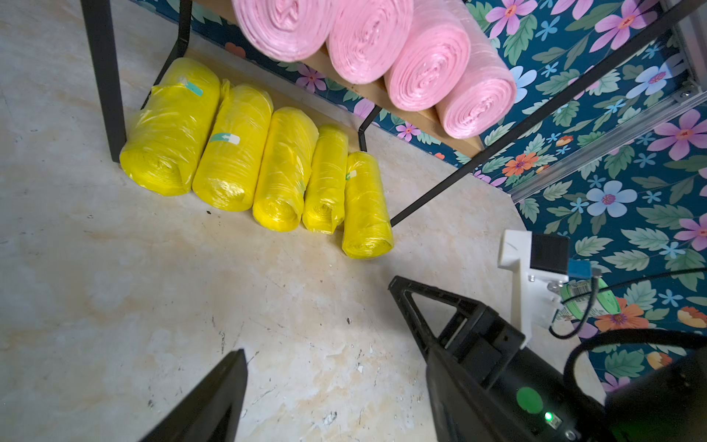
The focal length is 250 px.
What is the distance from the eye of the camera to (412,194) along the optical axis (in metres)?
0.473

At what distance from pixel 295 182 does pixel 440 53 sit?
159 millimetres

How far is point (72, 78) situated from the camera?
24.2 centimetres

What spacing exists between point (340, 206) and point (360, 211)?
26 mm

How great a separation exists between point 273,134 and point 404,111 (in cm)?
15.8

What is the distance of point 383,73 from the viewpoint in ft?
0.468

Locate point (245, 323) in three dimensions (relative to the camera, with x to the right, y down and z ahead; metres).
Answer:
(-0.087, 0.086, 0.225)

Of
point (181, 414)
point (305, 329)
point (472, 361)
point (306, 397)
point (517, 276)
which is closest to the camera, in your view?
point (181, 414)

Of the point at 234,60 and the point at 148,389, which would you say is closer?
the point at 148,389

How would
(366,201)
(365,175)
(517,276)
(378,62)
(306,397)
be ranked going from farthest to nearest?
1. (365,175)
2. (366,201)
3. (306,397)
4. (517,276)
5. (378,62)

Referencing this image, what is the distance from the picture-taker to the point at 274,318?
23.9 cm

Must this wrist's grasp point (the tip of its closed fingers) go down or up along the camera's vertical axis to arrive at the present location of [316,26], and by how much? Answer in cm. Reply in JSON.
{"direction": "up", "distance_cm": 13.0}

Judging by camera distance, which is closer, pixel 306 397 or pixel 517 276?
pixel 517 276

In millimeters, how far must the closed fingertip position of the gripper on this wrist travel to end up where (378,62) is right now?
141

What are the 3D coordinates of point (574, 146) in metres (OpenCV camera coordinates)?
(0.632, -0.195, 0.666)

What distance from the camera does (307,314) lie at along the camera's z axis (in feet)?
0.848

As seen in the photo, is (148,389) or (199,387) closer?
(199,387)

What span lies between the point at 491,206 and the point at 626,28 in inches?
14.62

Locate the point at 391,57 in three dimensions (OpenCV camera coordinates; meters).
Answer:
(0.028, -0.085, 0.136)

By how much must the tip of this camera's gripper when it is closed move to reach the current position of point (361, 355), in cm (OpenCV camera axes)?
(2.2, 8.5, 17.4)

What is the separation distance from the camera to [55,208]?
0.191 meters

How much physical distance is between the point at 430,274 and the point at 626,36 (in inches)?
21.63

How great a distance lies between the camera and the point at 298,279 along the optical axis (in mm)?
271

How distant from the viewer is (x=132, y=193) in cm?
22.4

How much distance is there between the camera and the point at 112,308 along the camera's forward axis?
18.3 centimetres

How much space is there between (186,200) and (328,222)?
146mm

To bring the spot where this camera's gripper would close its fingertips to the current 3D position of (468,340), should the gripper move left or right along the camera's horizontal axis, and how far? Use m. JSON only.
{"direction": "right", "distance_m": 0.092}
